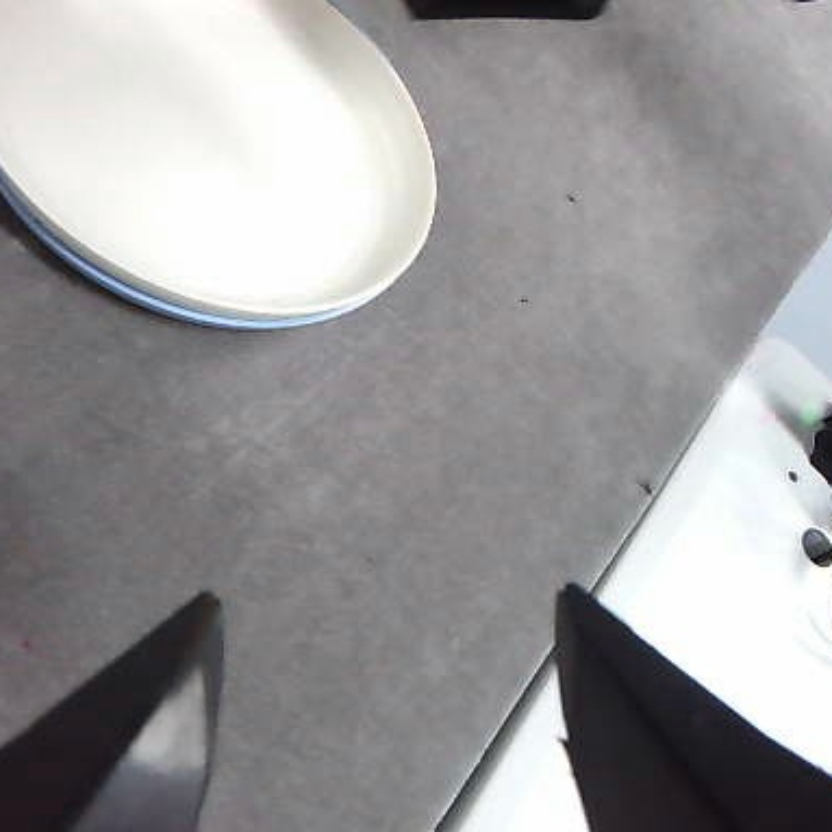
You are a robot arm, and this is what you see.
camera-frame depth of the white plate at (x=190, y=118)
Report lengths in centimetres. roughly 43 cm
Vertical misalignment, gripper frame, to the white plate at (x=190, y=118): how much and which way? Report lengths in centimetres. up by 3 cm
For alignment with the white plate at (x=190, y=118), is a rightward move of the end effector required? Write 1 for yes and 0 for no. 0
